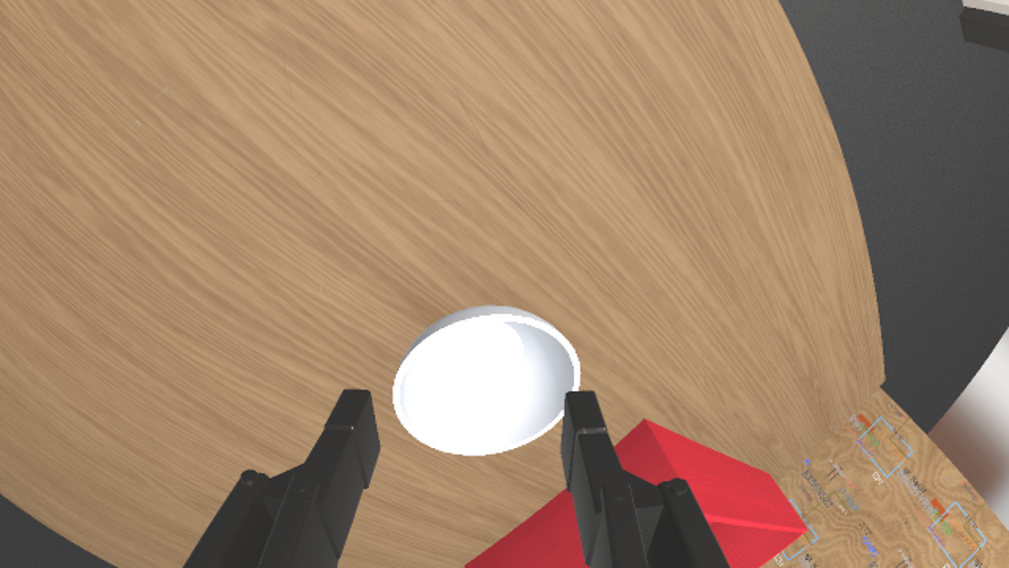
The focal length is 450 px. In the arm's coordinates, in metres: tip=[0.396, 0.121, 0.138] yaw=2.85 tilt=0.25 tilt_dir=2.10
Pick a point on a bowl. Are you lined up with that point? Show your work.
Bowl: at (484, 381)
Spot straight below the gripper: (449, 324)
Error right in the image ≈ 0.017 m
Error up in the image ≈ -0.054 m
Image right, in the arm's axes = (cos(yaw), sin(yaw)) = (cos(2.85), sin(2.85)) = (-0.958, 0.287)
Image up, in the arm's axes = (-sin(yaw), cos(yaw)) = (-0.287, -0.958)
Move = error right * image right + error up * image up = 0.017 * (-0.958, 0.287) + (-0.054) * (-0.287, -0.958) = (-0.001, 0.057) m
New position = tip + move = (0.396, 0.121) + (-0.001, 0.057) = (0.395, 0.178) m
Length of the move = sqrt((-0.001)^2 + 0.057^2) = 0.057 m
Lined up (within 0.02 m)? 0.057 >= 0.02, so no
